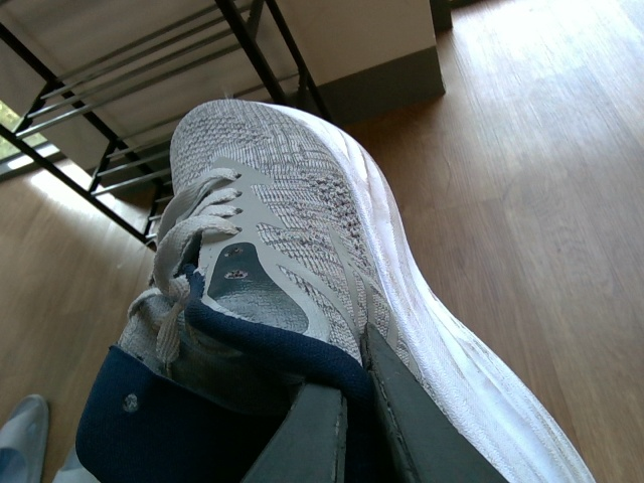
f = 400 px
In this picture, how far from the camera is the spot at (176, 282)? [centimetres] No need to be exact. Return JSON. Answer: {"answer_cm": 11}
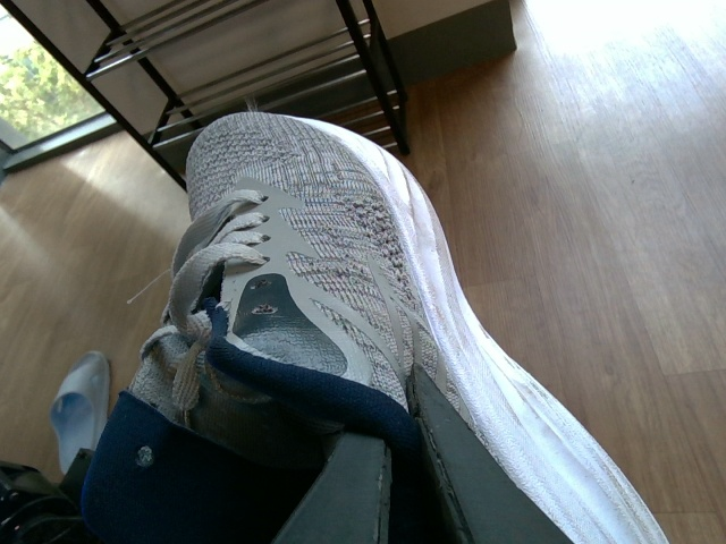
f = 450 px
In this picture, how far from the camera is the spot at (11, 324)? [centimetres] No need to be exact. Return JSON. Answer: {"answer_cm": 113}
